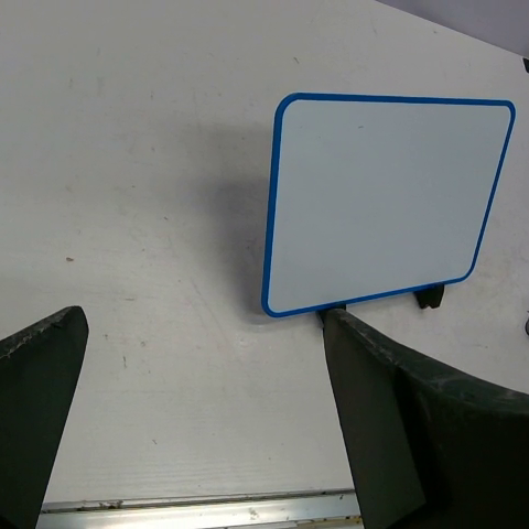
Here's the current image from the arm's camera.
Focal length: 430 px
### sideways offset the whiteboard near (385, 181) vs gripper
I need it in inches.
7 inches to the right

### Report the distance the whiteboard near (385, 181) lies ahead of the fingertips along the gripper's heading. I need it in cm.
26 centimeters

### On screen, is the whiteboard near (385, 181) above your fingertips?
yes

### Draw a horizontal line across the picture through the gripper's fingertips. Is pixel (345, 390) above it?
no

